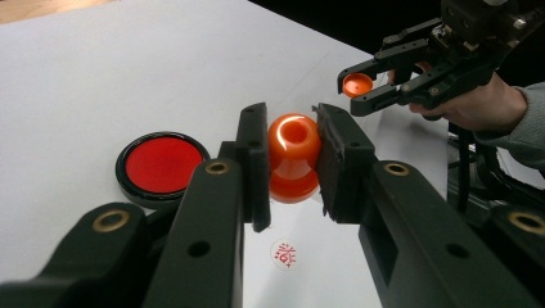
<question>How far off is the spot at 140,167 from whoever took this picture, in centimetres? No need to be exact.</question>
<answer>20 cm</answer>
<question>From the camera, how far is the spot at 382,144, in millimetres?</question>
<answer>315 mm</answer>
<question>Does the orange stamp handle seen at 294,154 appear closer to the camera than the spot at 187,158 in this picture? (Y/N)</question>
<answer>Y</answer>
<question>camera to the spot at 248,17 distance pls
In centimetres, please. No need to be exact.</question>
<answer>47 cm</answer>
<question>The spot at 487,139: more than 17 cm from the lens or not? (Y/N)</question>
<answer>Y</answer>
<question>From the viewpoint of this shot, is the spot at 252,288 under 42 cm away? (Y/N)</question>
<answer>Y</answer>
